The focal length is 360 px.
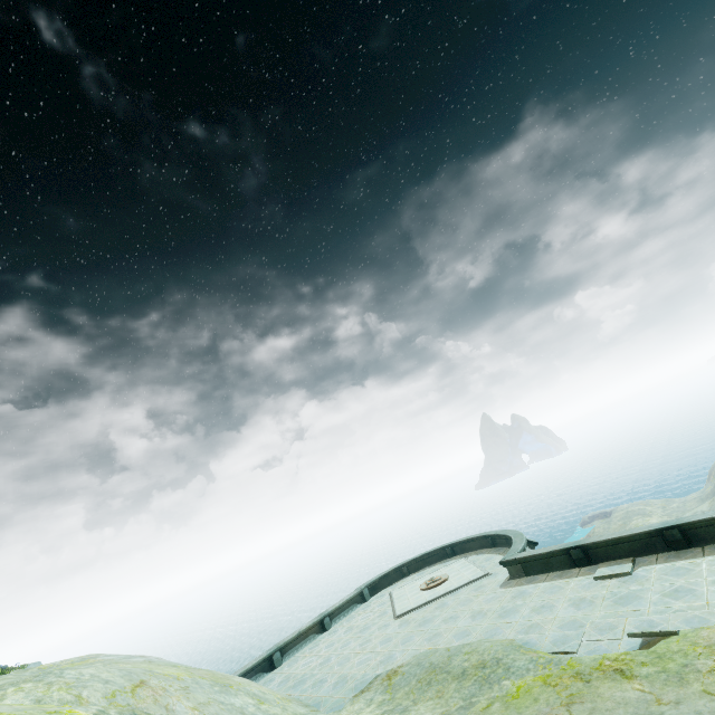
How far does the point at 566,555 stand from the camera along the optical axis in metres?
16.2

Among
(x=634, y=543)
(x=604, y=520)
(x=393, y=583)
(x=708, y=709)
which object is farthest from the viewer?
(x=604, y=520)

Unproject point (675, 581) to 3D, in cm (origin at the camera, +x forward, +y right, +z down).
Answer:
(1165, 1036, 730)

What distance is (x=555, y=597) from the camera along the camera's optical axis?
14.0 metres

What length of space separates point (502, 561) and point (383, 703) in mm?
9363

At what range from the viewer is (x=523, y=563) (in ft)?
57.2

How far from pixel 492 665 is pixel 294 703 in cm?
813

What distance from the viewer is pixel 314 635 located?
71.0ft

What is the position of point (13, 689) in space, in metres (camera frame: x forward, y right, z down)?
(9.16, -8.81, 8.52)

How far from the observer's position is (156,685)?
10.8m

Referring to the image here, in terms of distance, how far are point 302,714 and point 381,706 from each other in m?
3.62

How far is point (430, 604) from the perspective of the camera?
19.0 m

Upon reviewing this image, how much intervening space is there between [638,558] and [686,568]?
2316 millimetres

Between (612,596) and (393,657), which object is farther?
(393,657)

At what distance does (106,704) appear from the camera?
9258 millimetres

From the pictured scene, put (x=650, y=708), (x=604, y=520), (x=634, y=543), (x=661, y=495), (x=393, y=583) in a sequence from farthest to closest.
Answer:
(x=661, y=495)
(x=604, y=520)
(x=393, y=583)
(x=634, y=543)
(x=650, y=708)

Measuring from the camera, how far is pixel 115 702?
30.9ft

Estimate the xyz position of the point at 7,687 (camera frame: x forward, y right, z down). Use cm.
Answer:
(934, -915, 862)

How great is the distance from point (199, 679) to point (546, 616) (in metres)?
12.5

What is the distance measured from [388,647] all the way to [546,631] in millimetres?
7463

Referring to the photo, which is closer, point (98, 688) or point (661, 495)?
point (98, 688)

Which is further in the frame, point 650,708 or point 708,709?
point 650,708

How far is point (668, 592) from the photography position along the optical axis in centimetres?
1121
